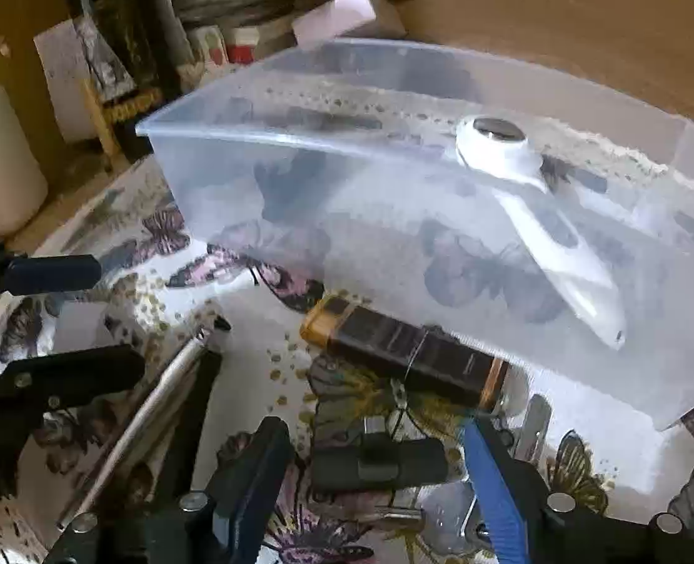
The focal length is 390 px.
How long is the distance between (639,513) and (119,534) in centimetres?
15.9

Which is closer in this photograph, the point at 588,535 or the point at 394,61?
the point at 588,535

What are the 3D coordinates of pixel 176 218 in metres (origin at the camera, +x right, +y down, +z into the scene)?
(-0.105, -0.041, 0.221)

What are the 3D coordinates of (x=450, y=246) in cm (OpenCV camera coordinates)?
(3.2, -1.1, 11.7)

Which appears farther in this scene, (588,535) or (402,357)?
(402,357)

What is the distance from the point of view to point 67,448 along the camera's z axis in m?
0.125

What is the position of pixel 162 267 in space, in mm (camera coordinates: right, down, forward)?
(-99, -10, 191)

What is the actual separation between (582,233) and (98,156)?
1.491 feet

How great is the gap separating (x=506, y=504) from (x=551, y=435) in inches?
2.45

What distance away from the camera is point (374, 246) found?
13.6 centimetres

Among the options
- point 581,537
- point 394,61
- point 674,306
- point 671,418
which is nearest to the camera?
point 581,537

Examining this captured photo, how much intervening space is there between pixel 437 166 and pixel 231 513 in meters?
0.096

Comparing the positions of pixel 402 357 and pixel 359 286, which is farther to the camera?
pixel 359 286

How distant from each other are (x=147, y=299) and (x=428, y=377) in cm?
14.2

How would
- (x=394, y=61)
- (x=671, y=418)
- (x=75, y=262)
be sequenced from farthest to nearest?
(x=394, y=61)
(x=75, y=262)
(x=671, y=418)

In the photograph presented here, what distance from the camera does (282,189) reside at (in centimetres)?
13.7

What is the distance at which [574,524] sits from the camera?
55 millimetres

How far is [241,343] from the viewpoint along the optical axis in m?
0.155

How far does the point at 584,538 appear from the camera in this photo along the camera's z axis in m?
0.051

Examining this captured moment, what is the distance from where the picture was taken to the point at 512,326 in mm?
127

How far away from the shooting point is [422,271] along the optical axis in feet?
0.437

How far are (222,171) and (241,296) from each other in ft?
0.188

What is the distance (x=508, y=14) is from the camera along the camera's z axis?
0.251 metres
